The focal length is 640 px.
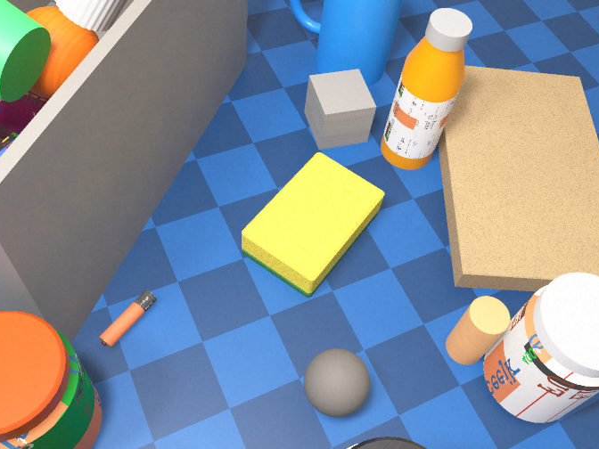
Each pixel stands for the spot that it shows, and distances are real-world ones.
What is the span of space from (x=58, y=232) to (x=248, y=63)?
0.941 feet

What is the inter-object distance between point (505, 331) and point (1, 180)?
306 millimetres

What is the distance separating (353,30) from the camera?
0.527 m

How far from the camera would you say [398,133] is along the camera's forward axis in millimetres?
506

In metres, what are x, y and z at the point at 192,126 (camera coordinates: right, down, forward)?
(-0.084, -0.078, 0.507)

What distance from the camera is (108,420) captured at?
405 mm

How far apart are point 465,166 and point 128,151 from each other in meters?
0.266

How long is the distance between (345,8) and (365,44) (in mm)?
37

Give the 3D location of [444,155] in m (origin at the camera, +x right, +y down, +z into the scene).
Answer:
(0.122, -0.058, 0.530)

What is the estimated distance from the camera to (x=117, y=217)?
1.407 feet

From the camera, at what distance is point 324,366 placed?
0.393 meters

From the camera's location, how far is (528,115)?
21.78 inches

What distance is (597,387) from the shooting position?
14.12 inches

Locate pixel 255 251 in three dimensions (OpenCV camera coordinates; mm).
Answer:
(-32, 20, 461)

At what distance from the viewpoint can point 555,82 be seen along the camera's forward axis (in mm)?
580

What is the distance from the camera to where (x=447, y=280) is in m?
0.481
